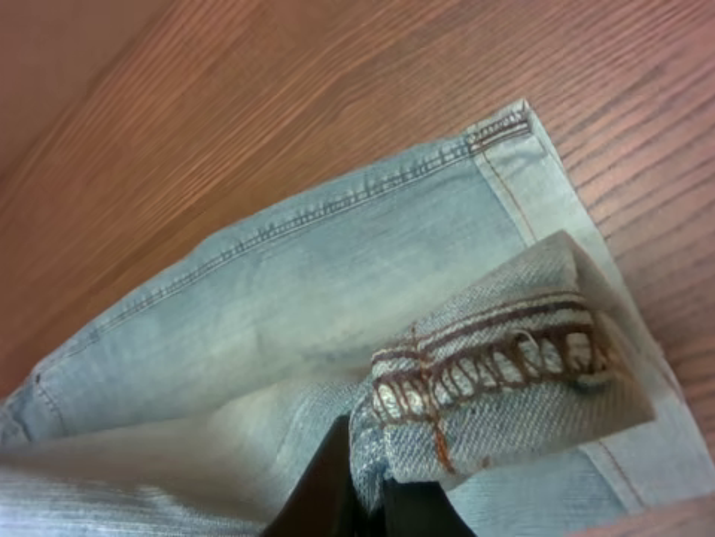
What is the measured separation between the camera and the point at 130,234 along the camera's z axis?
15.52 inches

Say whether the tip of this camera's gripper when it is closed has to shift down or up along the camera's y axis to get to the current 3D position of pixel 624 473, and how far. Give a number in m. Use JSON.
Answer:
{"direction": "down", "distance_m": 0.058}

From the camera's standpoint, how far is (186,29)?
37.2 cm

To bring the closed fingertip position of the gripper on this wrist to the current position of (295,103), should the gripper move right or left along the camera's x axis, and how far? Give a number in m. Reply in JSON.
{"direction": "left", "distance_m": 0.043}

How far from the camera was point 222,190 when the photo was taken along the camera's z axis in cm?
35.0

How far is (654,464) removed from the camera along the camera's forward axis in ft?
0.703

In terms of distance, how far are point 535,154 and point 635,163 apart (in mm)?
47

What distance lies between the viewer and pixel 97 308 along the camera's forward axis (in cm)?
41.0

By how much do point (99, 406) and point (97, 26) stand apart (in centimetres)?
30.3

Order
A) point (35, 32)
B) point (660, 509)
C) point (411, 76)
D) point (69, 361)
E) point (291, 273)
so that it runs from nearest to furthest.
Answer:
point (660, 509) < point (411, 76) < point (291, 273) < point (35, 32) < point (69, 361)

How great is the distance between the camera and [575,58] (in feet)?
0.801

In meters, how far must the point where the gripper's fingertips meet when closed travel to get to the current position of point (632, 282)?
0.190

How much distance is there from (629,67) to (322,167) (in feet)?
0.586

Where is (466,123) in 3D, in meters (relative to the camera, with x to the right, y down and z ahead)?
(0.062, -0.082, 0.269)

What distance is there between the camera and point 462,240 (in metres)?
0.267

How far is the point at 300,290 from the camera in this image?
316 mm

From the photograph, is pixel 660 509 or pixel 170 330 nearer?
pixel 660 509

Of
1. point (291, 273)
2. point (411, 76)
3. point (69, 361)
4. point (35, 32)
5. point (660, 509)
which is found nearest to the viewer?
point (660, 509)

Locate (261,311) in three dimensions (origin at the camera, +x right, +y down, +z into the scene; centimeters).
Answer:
(-6.5, 2.9, 33.1)

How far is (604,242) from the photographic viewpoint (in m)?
0.235

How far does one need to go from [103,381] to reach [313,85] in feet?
0.959

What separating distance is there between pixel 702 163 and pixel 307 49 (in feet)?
0.783

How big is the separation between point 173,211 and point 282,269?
4.40 inches

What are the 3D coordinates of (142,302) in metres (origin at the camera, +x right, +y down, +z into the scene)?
(-0.170, 0.026, 0.385)

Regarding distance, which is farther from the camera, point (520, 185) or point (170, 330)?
point (170, 330)

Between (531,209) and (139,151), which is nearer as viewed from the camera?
(531,209)

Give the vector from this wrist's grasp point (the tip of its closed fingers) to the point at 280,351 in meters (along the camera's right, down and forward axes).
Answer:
(-0.052, 0.020, 0.225)
